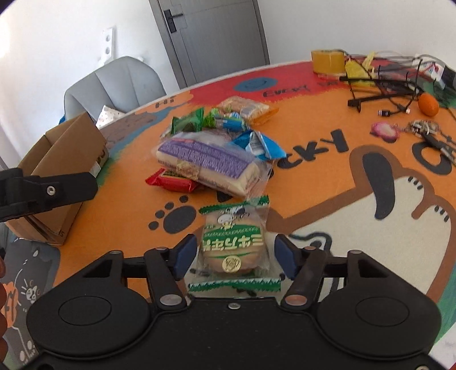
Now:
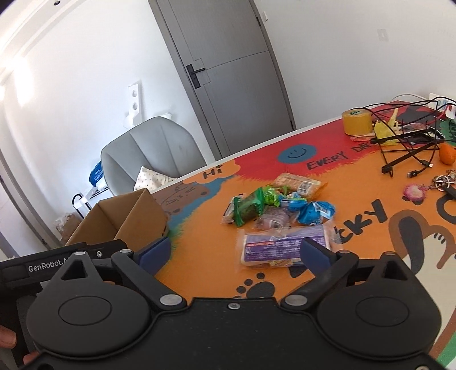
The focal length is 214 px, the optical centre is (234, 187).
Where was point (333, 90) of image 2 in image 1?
[313, 43]
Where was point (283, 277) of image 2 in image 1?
[208, 200]
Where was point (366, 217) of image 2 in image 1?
[322, 145]
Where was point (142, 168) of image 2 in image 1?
[104, 107]
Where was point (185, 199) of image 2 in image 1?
[132, 128]
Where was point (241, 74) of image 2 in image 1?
[221, 22]
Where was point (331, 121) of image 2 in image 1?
[302, 61]
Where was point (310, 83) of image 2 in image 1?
[291, 34]
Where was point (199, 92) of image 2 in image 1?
[175, 37]
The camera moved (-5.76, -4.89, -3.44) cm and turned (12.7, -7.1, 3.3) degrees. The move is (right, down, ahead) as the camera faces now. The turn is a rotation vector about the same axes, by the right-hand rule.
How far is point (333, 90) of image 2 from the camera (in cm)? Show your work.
In image 1: (313, 43)
Lens distortion: too large to triangulate
Estimated depth ~ 108.7 cm
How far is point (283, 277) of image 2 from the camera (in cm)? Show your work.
In image 1: (208, 200)
Lens distortion: too large to triangulate
Estimated depth ~ 24.1 cm
